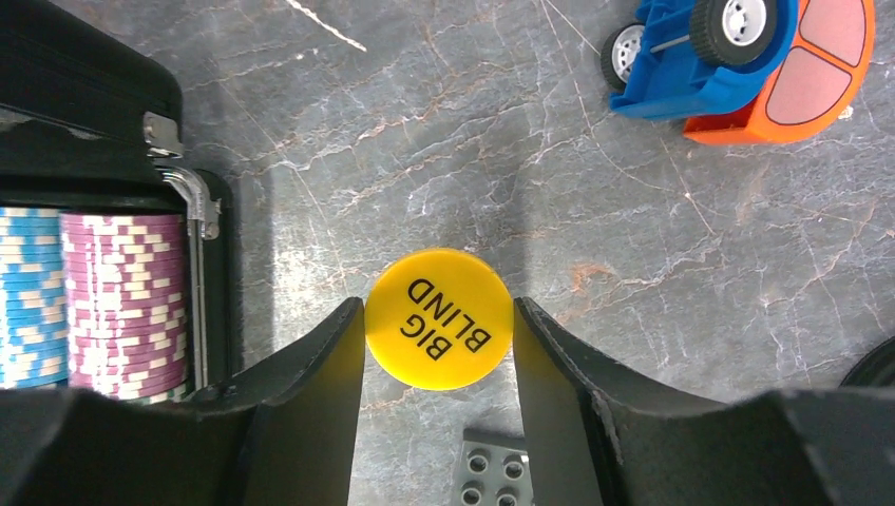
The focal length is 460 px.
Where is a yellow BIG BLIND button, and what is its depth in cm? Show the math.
Position in the image: (439, 303)
Edge pixels: (439, 249), (439, 389)
Span in the image = 389 - 249 = 140 px
Real span: about 4.8 cm
Distance from the camera = focal length * real span / span in the image = 460 * 4.8 / 140 = 15.8 cm
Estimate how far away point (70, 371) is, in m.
0.16
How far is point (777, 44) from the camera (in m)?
0.14
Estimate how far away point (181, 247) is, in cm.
17.1
